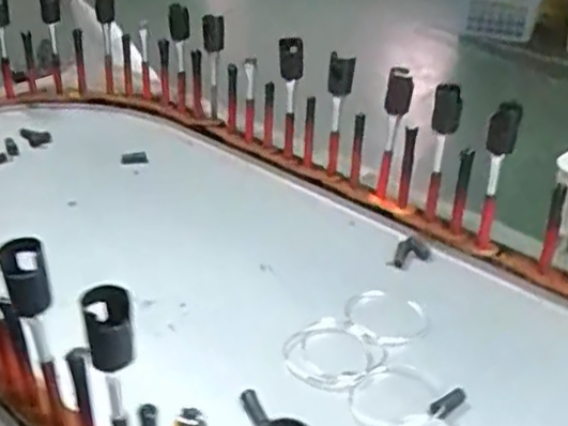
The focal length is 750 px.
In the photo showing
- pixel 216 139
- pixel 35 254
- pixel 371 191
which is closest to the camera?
pixel 35 254

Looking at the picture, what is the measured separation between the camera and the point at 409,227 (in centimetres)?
121.7

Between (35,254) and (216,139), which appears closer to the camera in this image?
(35,254)

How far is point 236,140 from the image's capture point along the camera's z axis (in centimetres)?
143.8

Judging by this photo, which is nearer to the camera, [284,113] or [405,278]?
[405,278]

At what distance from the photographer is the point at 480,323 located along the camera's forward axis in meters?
1.019

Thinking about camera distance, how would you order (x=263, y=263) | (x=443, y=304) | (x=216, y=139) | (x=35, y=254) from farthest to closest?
(x=216, y=139) → (x=263, y=263) → (x=443, y=304) → (x=35, y=254)

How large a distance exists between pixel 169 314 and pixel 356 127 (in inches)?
18.18

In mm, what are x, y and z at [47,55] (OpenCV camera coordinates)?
(-560, -374, 1777)

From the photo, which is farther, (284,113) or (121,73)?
(121,73)

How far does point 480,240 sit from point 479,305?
0.157 metres

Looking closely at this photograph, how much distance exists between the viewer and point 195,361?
1012 millimetres

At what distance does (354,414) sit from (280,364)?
5.06 inches

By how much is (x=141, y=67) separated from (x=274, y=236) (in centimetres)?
57.2

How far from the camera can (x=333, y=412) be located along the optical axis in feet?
2.922

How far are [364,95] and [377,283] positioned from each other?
12.83 inches

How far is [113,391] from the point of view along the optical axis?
698 millimetres

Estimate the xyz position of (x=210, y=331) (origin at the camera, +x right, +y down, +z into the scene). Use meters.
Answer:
(-0.101, 0.162, 1.032)

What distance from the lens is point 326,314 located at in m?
1.018

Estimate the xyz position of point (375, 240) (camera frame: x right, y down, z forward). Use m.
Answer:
(0.144, 0.043, 1.184)

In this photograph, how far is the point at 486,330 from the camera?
1011 mm

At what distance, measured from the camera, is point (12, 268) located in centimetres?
73.4

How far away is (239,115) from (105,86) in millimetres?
421
